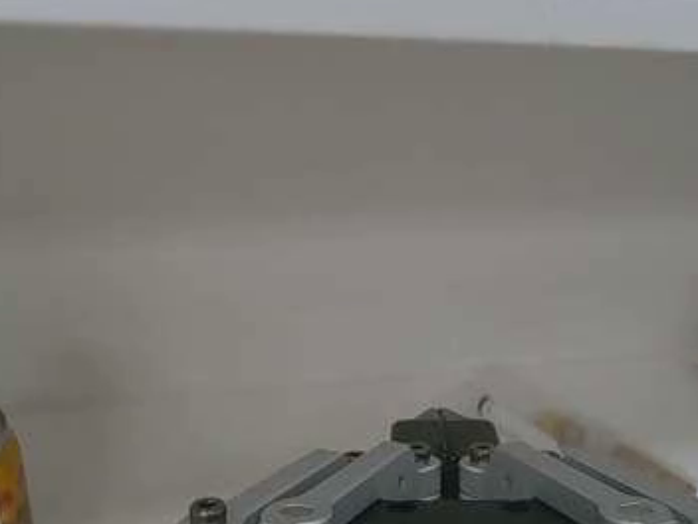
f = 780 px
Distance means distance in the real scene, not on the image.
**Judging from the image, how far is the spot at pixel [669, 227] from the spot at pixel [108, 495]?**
The distance separating the spot at pixel [669, 227] and the spot at pixel [108, 495] is roughly 441 mm.

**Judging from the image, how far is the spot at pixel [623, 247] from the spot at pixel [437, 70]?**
The distance separating the spot at pixel [623, 247] and the spot at pixel [437, 70] is roughly 218 mm.

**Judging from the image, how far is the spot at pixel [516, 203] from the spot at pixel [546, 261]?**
The distance separating the spot at pixel [516, 203] and the spot at pixel [546, 261] is roughly 60 mm.

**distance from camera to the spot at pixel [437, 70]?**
The photo places the spot at pixel [437, 70] at a depth of 483 mm.

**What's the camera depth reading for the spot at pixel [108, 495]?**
From the viewpoint of this photo, the spot at pixel [108, 495] is 486 mm away.

